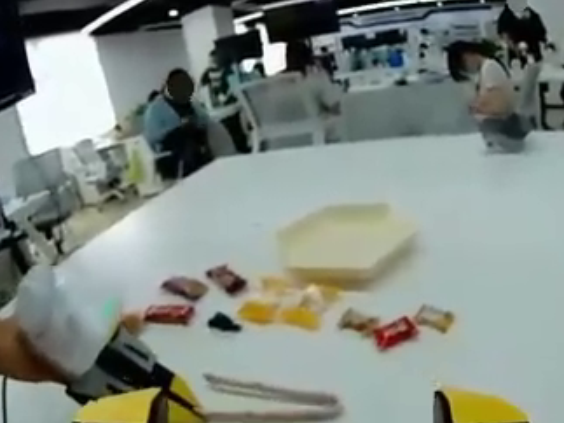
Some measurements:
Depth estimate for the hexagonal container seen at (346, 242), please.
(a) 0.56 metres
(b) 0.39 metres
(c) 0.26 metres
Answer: a
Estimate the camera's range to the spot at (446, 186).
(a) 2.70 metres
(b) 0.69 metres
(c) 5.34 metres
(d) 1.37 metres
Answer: b
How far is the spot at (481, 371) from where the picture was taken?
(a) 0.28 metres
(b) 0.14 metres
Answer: a
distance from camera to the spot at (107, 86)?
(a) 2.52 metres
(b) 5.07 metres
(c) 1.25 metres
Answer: b
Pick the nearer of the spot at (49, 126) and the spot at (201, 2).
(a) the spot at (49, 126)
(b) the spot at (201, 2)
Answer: a
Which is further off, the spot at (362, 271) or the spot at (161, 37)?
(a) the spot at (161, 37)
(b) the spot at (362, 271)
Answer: a
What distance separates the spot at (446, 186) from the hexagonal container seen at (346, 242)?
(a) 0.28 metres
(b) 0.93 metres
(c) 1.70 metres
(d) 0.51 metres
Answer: a
